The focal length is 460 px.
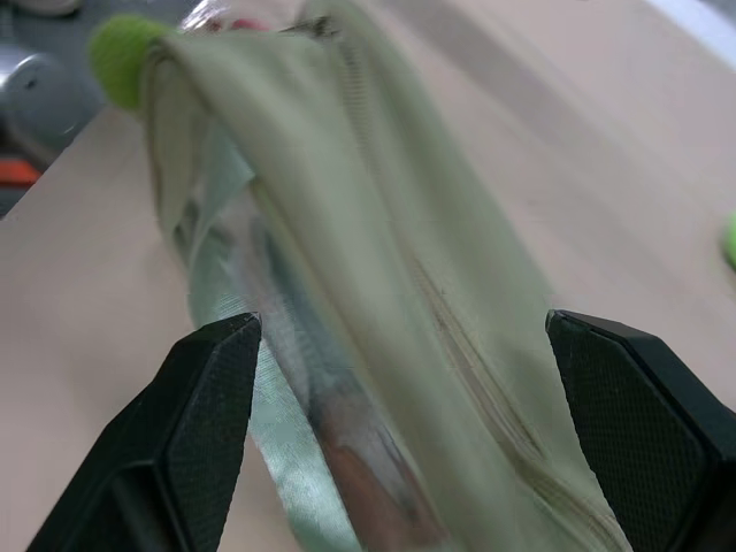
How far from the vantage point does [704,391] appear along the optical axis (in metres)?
0.066

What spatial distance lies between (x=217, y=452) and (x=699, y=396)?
0.074 m

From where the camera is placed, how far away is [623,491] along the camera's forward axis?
7.5cm

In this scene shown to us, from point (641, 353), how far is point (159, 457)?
0.073m

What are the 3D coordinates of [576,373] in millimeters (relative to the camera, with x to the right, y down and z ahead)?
(43, 20, 91)

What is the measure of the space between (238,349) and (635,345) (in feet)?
0.228

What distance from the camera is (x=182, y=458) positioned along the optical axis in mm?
62

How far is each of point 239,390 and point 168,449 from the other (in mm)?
27

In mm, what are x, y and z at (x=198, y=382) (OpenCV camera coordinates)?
(-25, 16, 69)

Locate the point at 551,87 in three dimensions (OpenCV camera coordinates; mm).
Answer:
(185, -184, 441)

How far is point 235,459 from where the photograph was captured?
0.276 feet

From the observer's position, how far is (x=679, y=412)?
0.063 m

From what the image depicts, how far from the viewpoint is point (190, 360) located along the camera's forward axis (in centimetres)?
7.4

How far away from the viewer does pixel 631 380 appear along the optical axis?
0.236 feet

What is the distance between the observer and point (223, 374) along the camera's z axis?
0.078 metres

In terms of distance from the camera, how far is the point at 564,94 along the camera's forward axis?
44.7cm

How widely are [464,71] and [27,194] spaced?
1.121 feet
